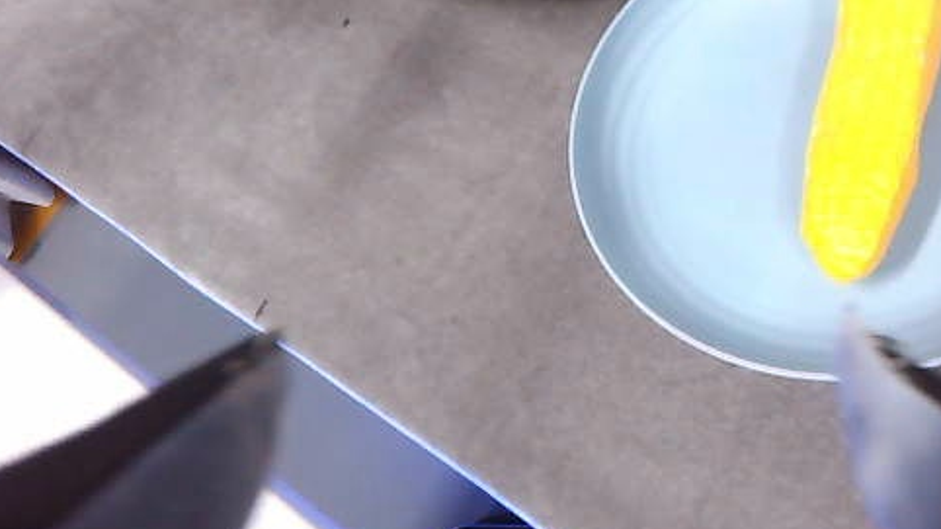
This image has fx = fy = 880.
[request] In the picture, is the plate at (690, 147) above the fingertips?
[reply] yes
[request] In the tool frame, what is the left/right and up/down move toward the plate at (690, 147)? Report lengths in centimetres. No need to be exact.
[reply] right by 5, down by 5
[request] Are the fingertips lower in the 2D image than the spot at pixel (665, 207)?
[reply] yes
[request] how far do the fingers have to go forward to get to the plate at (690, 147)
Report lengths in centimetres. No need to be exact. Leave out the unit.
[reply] 23
